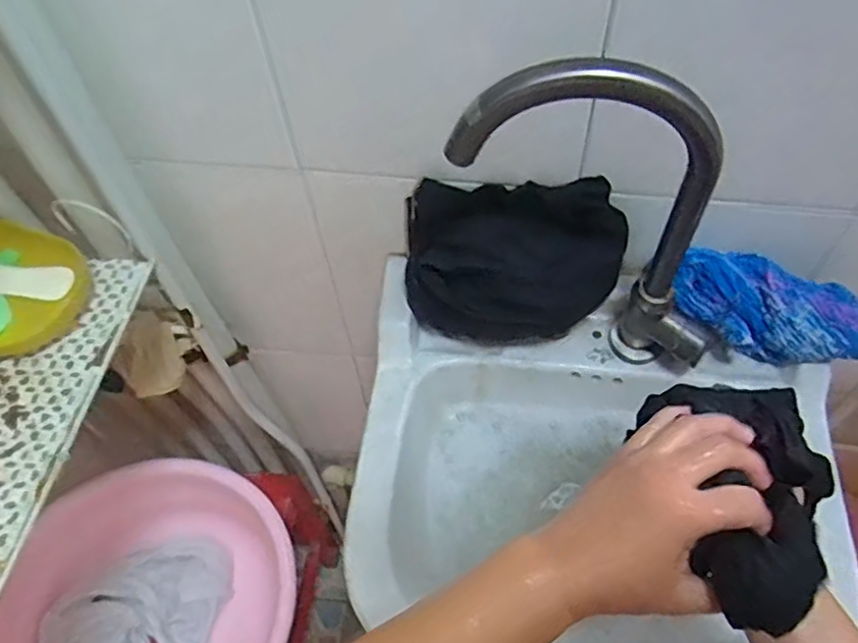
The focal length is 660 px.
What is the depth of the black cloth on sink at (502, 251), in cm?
63.8
